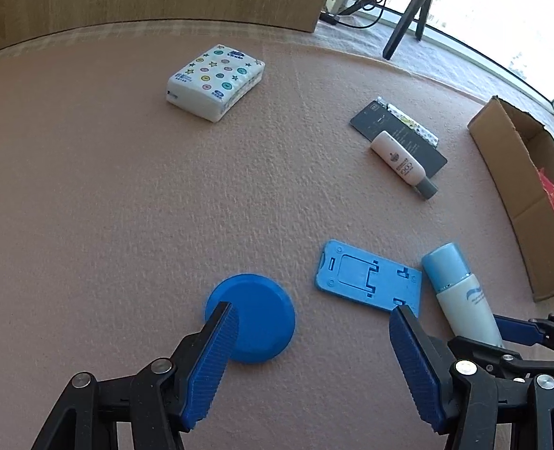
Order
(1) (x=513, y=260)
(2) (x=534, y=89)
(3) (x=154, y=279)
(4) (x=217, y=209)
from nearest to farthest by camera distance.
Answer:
(3) (x=154, y=279), (4) (x=217, y=209), (1) (x=513, y=260), (2) (x=534, y=89)

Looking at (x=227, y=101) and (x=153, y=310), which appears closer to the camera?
(x=153, y=310)

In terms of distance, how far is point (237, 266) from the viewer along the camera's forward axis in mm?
176

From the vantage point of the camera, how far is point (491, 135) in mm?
281

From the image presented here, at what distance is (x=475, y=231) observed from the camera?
238 mm

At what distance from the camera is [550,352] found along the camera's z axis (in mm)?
193

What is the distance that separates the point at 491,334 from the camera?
0.158m

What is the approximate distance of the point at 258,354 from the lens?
0.470 ft

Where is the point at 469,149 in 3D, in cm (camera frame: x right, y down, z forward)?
(23.7, -9.7, 30.3)

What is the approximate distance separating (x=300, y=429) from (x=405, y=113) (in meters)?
0.320

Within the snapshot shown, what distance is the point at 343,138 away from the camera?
9.80 inches

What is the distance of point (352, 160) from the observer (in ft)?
0.783

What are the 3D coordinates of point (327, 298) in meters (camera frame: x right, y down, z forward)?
(0.031, 0.046, 0.179)

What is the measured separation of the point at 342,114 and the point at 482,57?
59.5 centimetres

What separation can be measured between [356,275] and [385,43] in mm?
408

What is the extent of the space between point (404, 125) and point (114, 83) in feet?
0.948

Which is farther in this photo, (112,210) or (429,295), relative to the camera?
(429,295)

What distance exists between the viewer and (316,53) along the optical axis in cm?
31.1

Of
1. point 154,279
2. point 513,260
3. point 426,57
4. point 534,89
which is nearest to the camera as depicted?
point 154,279

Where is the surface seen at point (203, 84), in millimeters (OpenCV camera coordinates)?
(-59, -106, 204)

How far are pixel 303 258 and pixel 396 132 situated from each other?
16.6cm

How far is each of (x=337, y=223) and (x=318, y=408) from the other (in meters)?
0.125
